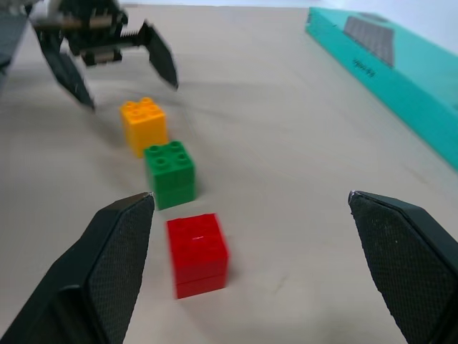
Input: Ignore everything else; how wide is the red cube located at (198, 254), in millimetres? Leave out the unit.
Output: 30
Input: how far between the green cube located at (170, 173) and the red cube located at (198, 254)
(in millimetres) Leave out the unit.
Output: 67
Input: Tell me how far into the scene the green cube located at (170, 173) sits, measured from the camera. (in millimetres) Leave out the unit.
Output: 195
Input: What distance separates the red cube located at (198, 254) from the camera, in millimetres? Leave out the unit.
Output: 148
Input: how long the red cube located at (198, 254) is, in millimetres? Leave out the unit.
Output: 46
